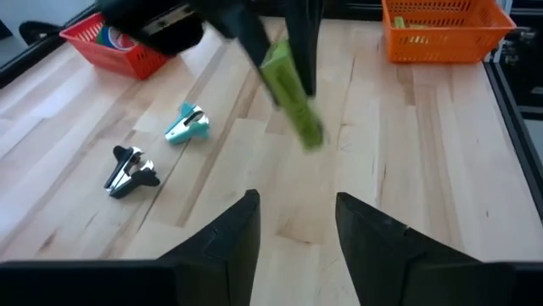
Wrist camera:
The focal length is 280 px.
teleop check: sideways distance from claw to the teal staple remover?
Answer:
11.4cm to the left
What advance is still needed to bring the fingertips level with the teal staple remover?
Answer:
about 22.2cm
